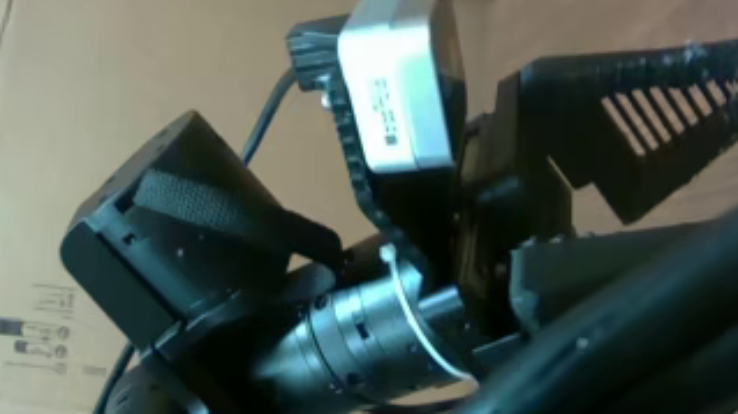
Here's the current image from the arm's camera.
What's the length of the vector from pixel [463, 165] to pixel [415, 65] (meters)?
0.07 meters
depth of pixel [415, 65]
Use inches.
8 inches
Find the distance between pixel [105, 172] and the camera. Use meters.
0.96 meters
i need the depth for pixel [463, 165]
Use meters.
0.25 meters
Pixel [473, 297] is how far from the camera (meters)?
0.22 meters
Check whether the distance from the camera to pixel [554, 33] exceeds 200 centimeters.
No
